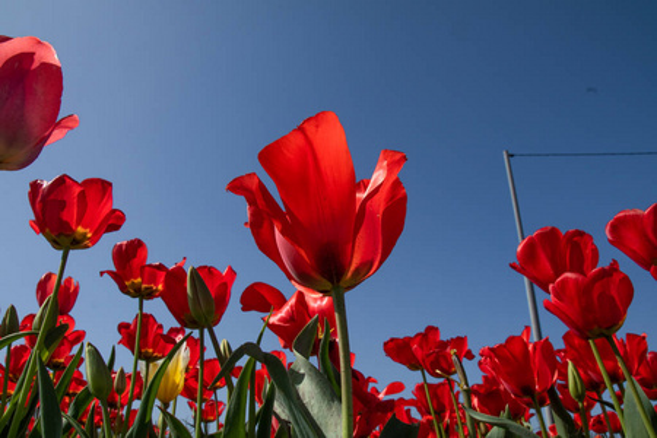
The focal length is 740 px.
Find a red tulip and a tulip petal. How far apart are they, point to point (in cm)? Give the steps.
Red tulip: pixel (324, 208), depth ≈ 37.3 cm
Tulip petal: pixel (317, 190), depth ≈ 36.8 cm
Difference across the image ≈ 0.9 cm
Depth difference = 37.3 - 36.8 = 0.5 cm
Distance = √(difference across the image² + depth difference²) = √(0.9² + 0.5²) = 1.0 cm
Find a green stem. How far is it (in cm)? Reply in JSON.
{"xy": [608, 383], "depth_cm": 59.8}
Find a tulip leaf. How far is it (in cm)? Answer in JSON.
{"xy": [327, 359], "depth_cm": 40.2}
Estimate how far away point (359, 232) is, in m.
0.386
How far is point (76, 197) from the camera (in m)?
0.663
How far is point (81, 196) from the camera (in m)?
0.662
